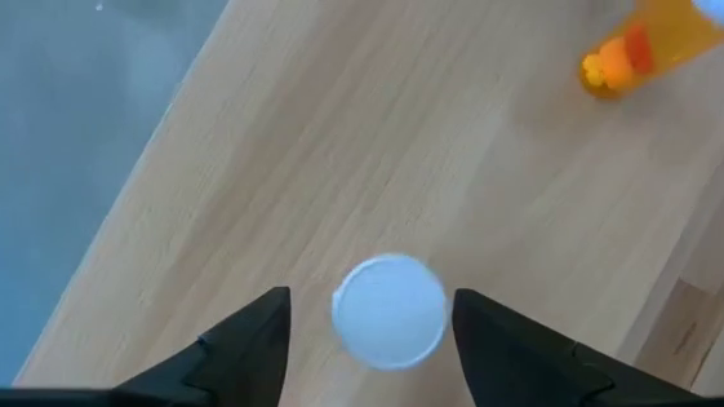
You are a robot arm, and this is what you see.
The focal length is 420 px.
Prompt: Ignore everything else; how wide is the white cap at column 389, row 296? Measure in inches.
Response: 1.0 inches

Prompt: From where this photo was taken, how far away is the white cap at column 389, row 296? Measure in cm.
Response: 9.7 centimetres

